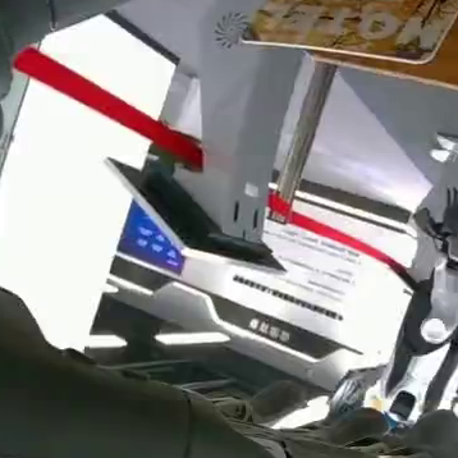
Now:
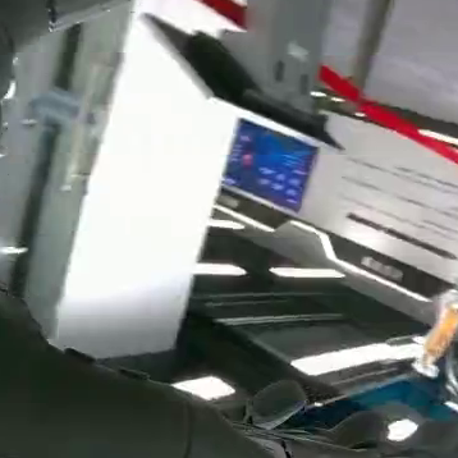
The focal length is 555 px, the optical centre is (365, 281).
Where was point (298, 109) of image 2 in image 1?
[249, 241]
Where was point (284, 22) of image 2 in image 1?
[243, 165]
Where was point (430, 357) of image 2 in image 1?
hidden
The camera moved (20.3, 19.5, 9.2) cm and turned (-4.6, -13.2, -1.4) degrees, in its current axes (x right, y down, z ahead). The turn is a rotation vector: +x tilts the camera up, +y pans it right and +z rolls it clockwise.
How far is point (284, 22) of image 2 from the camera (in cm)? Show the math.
In image 1: (243, 165)
Lens distortion: small
Without the rotation = (243, 165) rotated by (4.6, 13.2, 1.4) degrees = (375, 119)
Shift in y = 119 - 22 = 97 px
Pixels from centre = 119 - 281 = -162 px
Depth = (focal length × move down - pixels from centre × move ahead) / shift = (555 × 19.5 - (-162) × 9.2) / 97 = (10822.5 - (-1490.4)) / 97 = 12312.9 / 97 = 126.9 cm
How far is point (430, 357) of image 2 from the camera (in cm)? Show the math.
In image 1: hidden, so can't triangulate
Estimated depth ≈ 204.1 cm
